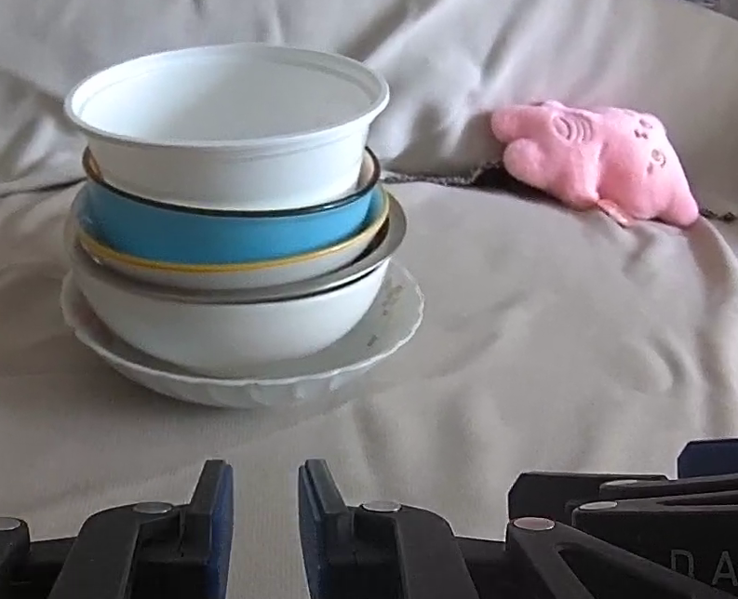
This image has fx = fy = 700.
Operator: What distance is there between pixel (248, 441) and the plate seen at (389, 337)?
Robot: 8.2cm.
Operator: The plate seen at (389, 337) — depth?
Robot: 33.1cm.
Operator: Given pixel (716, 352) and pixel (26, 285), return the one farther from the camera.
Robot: Pixel (716, 352).
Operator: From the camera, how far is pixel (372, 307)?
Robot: 35.0cm.
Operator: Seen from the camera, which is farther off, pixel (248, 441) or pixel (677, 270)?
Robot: Pixel (677, 270).
